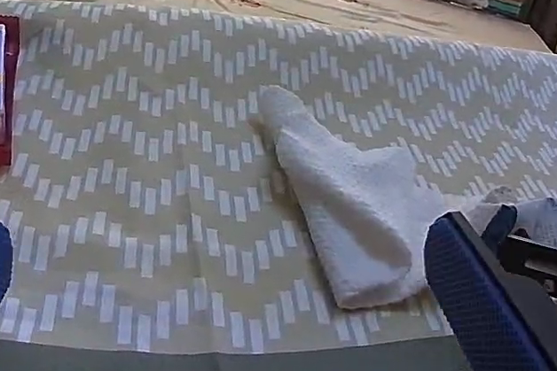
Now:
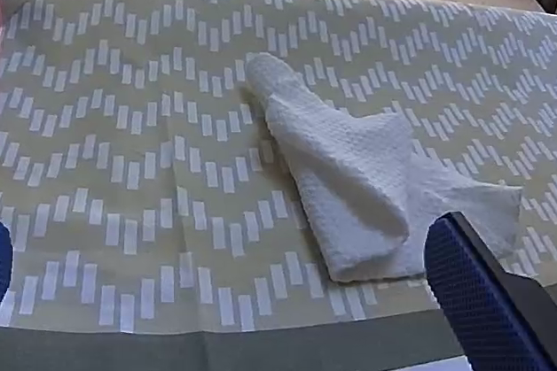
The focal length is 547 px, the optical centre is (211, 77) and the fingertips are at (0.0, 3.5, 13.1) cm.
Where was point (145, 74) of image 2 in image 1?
[162, 102]
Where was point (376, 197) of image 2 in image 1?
[381, 229]
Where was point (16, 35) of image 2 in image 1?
[36, 58]
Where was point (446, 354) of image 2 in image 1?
out of view
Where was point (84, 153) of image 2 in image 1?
[103, 178]
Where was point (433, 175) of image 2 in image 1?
[435, 208]
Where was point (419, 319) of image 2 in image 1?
[420, 346]
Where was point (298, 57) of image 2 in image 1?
[309, 92]
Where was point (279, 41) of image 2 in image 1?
[291, 74]
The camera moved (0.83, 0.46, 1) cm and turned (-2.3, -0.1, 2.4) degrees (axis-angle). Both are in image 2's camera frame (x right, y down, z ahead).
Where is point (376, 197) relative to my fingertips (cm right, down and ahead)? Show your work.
Match in image 1: (381, 229)
Lens distortion: too large to triangulate
Estimated depth ≈ 20.5 cm
Right of the camera ≈ 6.5 cm
Down from the camera ≈ 4.7 cm
Offset = (right, down, depth) - fingertips = (6.5, 4.7, 20.5) - (0.0, 3.5, 13.1) = (6.5, 1.2, 7.4) cm
Between the fingers? no
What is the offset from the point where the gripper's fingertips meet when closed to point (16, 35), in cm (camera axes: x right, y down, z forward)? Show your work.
Match in image 1: (36, 58)
Lens distortion: too large to triangulate
Estimated depth ≈ 29.8 cm
Right of the camera ≈ -11.2 cm
Down from the camera ≈ -2.4 cm
Offset = (right, down, depth) - fingertips = (-11.2, -2.4, 29.8) - (0.0, 3.5, 13.1) = (-11.2, -5.9, 16.7) cm
Between the fingers? no
